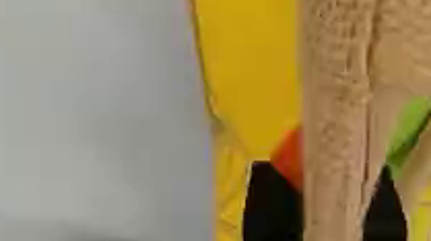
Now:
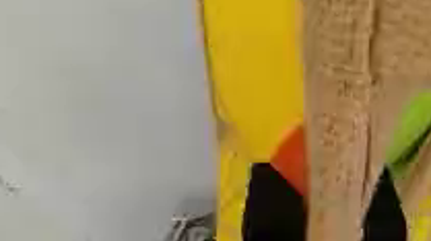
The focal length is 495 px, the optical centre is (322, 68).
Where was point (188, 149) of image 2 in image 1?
[75, 184]
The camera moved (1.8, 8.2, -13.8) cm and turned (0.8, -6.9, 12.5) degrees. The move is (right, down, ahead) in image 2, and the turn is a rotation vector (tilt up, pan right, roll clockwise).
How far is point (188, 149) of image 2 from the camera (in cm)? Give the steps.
In image 1: (75, 184)
Lens distortion: small
Without the rotation = (75, 184) rotated by (-0.8, 6.9, -12.5) degrees = (174, 228)
Shift in y = 228 − 149 = 79 px
Pixels from centre = 228 − 68 = 160 px
Depth = (focal length × move down − pixels from centre × move ahead) / shift = (495 × 8.2 − 160 × (-13.8)) / 79 = (4059 − (-2208)) / 79 = 6267 / 79 = 79.3 cm
